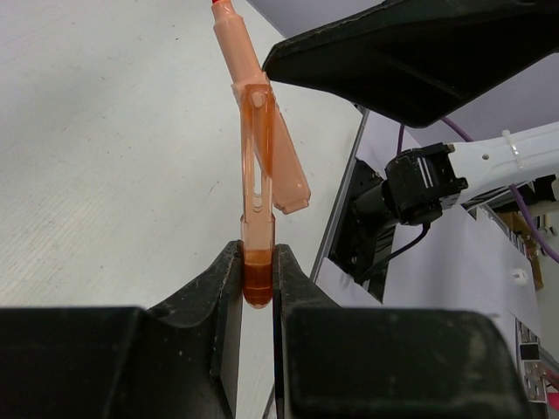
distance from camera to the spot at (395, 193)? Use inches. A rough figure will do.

17in.

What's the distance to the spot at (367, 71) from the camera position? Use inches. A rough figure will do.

Maybe 5in.

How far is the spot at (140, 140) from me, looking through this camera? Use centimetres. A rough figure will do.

Approximately 35cm.

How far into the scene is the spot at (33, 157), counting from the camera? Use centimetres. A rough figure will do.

Roughly 29cm from the viewpoint.

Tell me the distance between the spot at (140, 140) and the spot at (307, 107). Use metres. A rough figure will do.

That's roughly 0.29m.

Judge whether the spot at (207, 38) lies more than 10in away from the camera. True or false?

True

